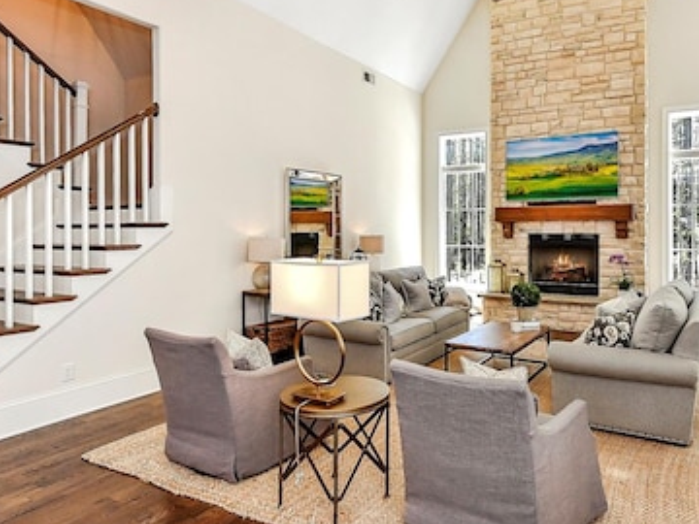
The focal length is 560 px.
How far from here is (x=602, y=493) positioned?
2520mm

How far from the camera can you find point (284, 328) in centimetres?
565

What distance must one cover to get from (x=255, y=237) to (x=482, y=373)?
3867 millimetres

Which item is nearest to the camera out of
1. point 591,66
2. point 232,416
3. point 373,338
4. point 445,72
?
point 232,416

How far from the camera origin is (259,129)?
5.89m

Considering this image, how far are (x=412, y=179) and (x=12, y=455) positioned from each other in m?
6.22

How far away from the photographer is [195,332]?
534 cm

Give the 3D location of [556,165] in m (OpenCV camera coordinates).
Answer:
(2.73, -1.27, 6.98)

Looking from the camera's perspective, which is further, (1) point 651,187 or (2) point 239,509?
(1) point 651,187

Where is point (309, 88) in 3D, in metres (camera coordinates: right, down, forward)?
(-0.43, -2.04, 6.52)

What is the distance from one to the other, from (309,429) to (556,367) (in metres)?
1.72

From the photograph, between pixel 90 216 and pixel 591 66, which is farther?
pixel 591 66

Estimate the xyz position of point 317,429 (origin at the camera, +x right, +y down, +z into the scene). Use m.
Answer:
(-0.17, 1.02, 3.56)

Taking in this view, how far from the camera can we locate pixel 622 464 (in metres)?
3.08

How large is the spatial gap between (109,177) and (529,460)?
5.20 m

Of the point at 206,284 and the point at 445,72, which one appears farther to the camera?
the point at 445,72

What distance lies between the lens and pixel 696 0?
6379 millimetres

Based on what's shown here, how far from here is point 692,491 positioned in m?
2.70

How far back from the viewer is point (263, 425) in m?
3.19

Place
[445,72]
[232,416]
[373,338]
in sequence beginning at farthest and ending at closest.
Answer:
[445,72], [373,338], [232,416]

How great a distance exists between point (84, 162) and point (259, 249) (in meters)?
1.72

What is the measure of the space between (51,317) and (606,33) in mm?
6621

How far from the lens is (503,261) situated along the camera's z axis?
7.48 meters
